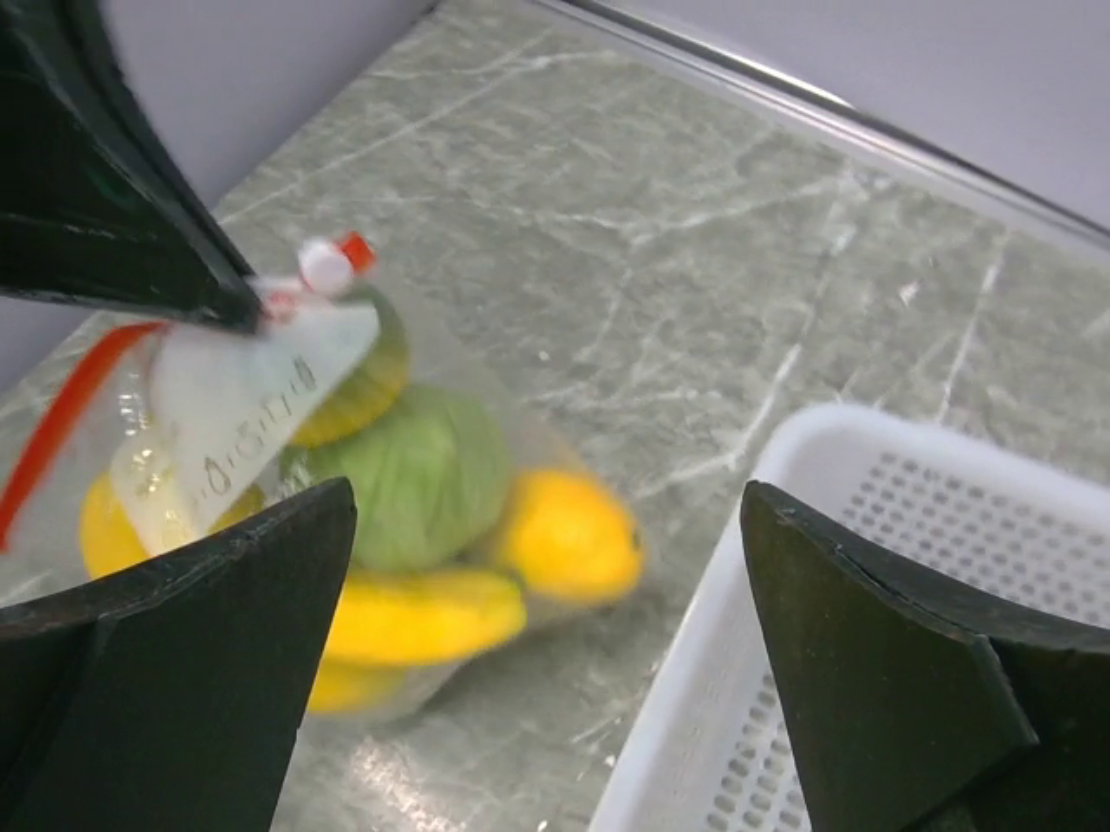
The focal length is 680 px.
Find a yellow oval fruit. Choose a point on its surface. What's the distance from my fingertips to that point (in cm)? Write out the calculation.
Where the fingertips would meet: at (543, 497), depth ~ 14.9 cm
Yellow oval fruit: at (562, 534), depth ~ 29.5 cm
Ahead = object depth - fingertip depth = 29.5 - 14.9 = 14.6 cm
Right of the fingertips ~ 0.3 cm
Down from the fingertips ~ 3.4 cm
Total distance = sqrt(ahead**2 + right**2 + down**2) = sqrt(14.6**2 + 0.3**2 + 3.4**2) = 15.0 cm
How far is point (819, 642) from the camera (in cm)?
10.3
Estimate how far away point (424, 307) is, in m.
0.507
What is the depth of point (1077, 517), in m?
0.301
